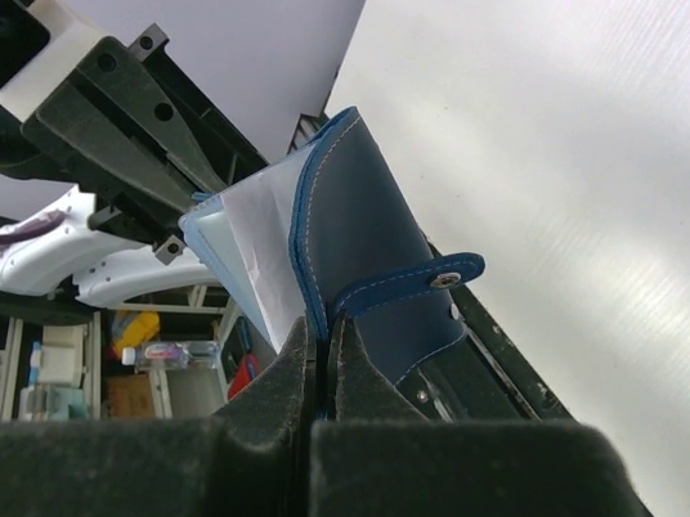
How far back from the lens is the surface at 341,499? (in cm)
3 cm
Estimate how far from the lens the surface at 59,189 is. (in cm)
71 cm
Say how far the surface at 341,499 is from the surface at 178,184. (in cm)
21 cm
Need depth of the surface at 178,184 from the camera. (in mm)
218 mm
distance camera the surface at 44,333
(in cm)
250 cm
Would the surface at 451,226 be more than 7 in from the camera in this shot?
yes
